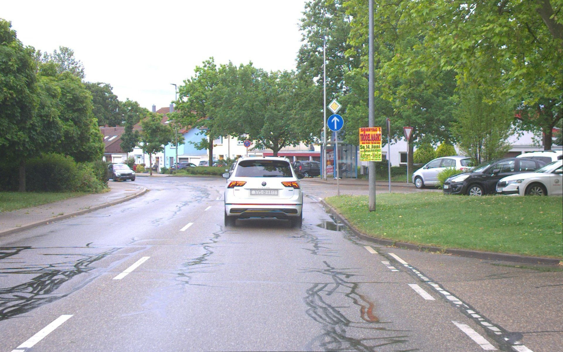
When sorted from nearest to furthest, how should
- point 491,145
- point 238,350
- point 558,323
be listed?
point 238,350 < point 558,323 < point 491,145

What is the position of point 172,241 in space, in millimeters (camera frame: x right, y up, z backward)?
(-2050, -1315, -19261)

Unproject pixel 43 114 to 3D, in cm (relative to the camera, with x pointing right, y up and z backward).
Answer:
(-671, 164, -2857)

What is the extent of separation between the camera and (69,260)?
15876 millimetres

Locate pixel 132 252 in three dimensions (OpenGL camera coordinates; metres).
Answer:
(-2.49, -1.35, -17.06)

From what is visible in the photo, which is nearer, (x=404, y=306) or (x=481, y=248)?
(x=404, y=306)

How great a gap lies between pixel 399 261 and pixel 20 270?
19.4ft

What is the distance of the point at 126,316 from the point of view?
10.1 metres

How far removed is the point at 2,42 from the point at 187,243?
11.4m

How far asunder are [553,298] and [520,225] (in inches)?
281

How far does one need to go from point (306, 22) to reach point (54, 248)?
174 ft

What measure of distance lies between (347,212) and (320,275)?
13.5 metres

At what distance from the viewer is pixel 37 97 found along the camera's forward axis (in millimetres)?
27672

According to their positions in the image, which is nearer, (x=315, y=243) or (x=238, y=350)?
(x=238, y=350)

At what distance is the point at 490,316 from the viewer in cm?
1043

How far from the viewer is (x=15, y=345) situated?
28.3 ft

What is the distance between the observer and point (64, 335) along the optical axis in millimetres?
9001

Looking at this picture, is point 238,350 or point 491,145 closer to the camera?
point 238,350

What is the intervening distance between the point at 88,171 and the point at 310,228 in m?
24.6

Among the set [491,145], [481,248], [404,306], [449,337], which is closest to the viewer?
[449,337]

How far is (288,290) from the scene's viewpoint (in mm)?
12192

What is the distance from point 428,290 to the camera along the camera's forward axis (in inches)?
484

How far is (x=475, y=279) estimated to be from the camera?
13.5 meters
